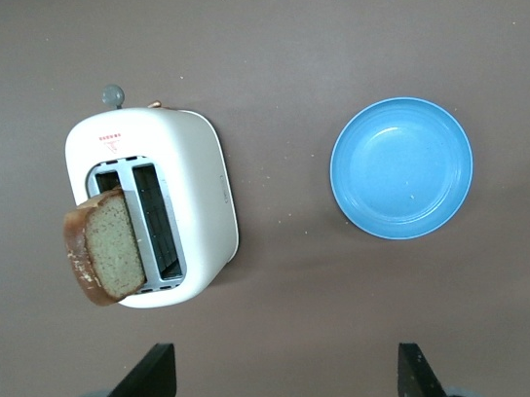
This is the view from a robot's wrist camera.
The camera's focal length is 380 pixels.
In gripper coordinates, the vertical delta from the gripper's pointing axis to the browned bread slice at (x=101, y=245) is 0.9cm up.
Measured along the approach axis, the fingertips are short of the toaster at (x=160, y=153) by 23.8cm.
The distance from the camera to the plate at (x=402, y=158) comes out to 54.0cm.
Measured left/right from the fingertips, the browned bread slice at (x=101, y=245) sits 19.2cm to the left.
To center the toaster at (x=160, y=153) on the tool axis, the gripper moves 14.9cm to the left and 9.9cm up.
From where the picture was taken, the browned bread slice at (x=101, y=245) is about 36.1cm away.
